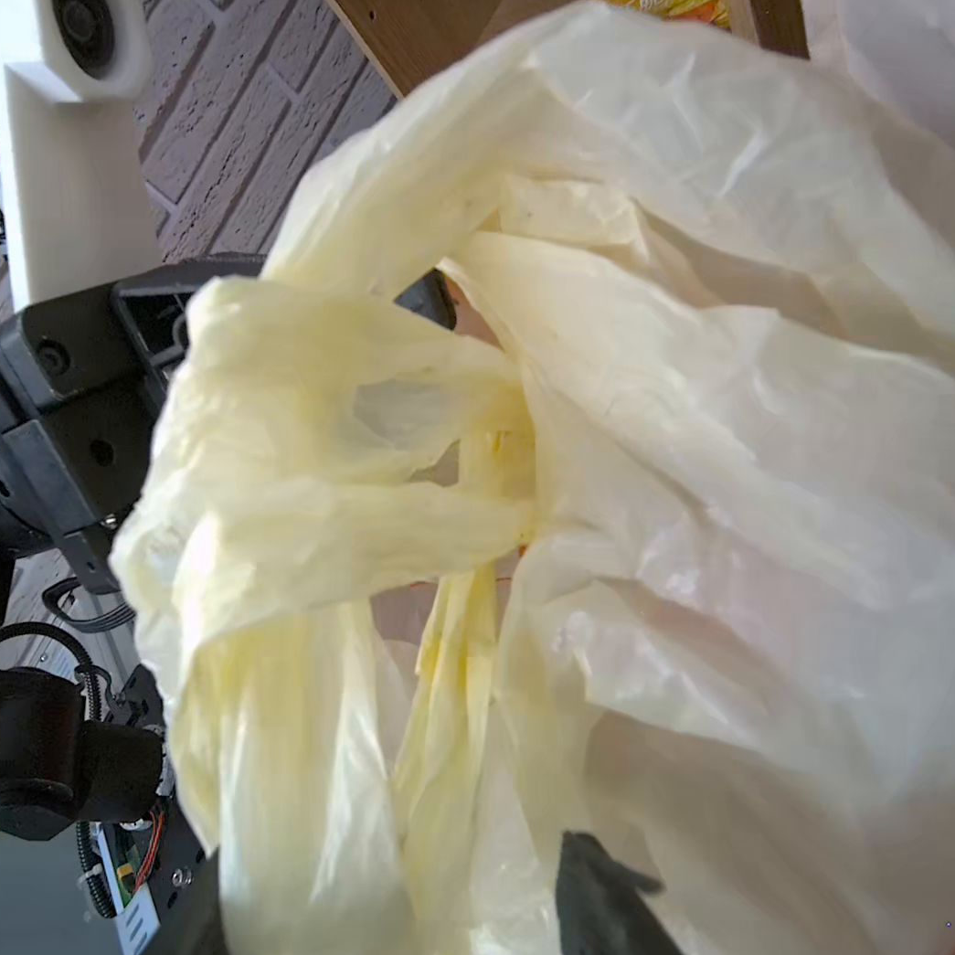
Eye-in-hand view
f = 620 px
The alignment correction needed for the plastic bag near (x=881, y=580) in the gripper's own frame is 6.8 cm to the right and 4.1 cm up.
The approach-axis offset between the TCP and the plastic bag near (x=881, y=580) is 1.1 cm.
